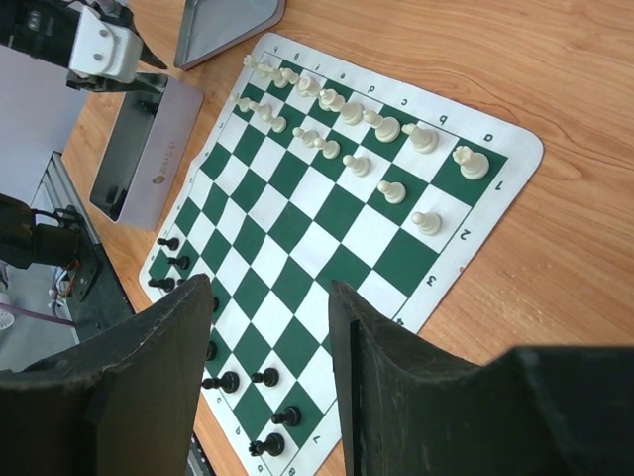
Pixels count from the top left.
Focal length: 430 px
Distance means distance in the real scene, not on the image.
the spot at (x=488, y=41) distance from the spot at (x=497, y=290): 0.172 meters
point-to-point distance the spot at (x=76, y=412)–the spot at (x=263, y=367): 0.329 meters
the spot at (x=488, y=41) depth estimate: 0.302 meters
the spot at (x=344, y=82) vs the spot at (x=497, y=290) nearer: the spot at (x=497, y=290)
